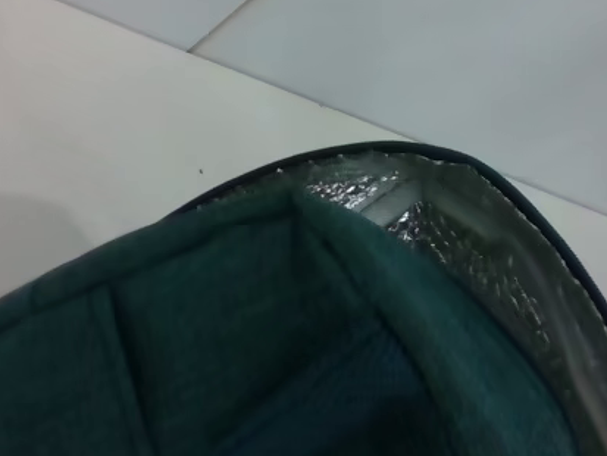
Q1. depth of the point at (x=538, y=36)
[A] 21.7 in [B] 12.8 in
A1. A

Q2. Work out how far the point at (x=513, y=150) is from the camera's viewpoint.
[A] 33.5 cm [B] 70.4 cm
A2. B

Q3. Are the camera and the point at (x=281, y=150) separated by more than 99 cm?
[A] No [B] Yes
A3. A

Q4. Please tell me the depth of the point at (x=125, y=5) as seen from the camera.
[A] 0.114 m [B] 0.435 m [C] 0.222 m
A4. B

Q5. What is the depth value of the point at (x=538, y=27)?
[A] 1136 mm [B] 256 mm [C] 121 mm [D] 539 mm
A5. D

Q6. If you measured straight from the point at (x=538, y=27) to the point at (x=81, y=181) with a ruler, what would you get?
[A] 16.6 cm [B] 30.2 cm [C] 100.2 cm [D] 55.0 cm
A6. B

